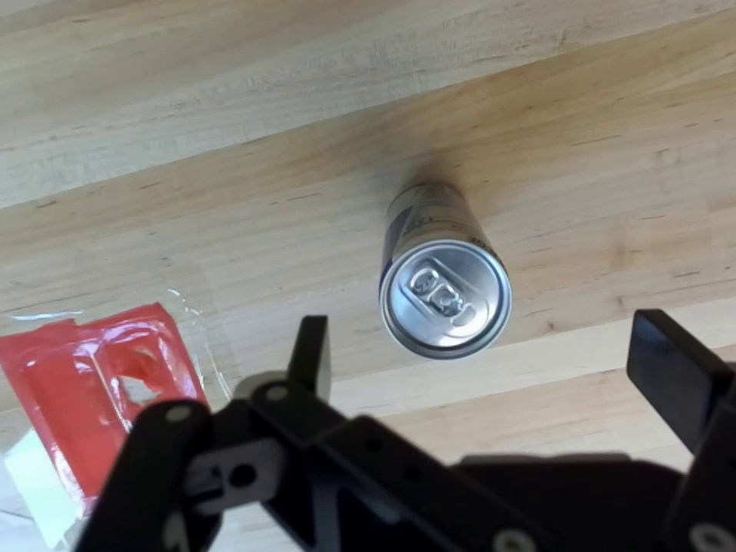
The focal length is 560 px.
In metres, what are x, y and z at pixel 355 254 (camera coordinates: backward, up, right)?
(-0.339, 0.013, -0.008)

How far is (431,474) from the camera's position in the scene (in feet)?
0.281

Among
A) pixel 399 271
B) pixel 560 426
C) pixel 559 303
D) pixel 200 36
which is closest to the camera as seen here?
pixel 399 271

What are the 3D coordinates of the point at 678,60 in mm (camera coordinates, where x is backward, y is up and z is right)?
(-297, 114, 164)

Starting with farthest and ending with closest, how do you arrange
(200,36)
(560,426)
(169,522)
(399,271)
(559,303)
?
(560,426), (559,303), (200,36), (399,271), (169,522)

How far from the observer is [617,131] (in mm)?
310

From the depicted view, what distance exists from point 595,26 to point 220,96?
0.204 m

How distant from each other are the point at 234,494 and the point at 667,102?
0.988 feet

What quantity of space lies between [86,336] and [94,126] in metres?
0.134

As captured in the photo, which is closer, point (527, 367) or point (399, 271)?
point (399, 271)

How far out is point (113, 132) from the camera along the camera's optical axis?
0.324 metres

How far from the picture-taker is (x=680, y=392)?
0.134 meters

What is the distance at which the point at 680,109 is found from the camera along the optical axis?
30.5 cm

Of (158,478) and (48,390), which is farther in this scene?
(48,390)

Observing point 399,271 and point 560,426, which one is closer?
point 399,271

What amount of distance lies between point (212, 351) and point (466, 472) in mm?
294

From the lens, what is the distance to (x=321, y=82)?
30.9 cm

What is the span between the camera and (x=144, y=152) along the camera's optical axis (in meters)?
0.326

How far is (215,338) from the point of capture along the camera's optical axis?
361 mm

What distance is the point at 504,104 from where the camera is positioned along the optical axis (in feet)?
1.010

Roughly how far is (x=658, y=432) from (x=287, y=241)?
0.890 feet

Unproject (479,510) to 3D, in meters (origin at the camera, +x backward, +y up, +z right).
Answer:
(-0.075, -0.032, 0.015)

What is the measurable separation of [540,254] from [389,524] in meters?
0.275
